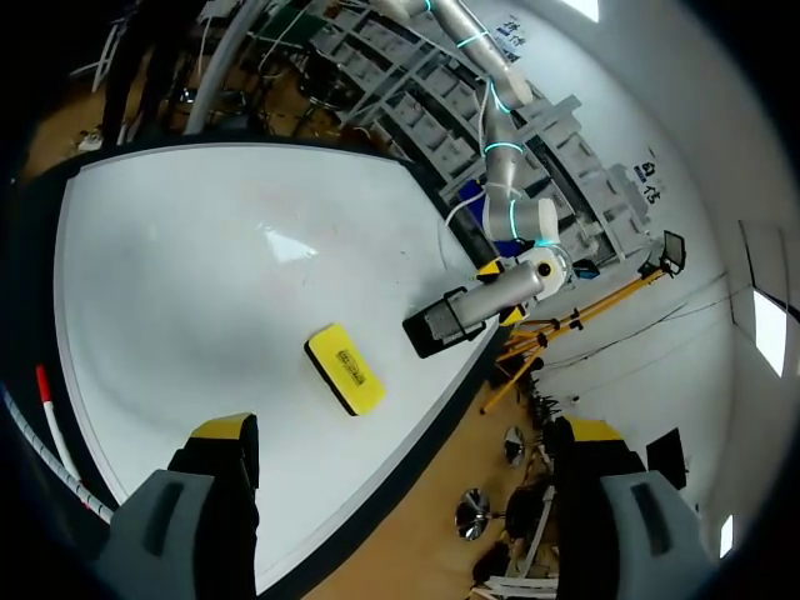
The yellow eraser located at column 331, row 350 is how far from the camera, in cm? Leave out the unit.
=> 29.5
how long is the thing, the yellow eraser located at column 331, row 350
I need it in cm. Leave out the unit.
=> 10.8
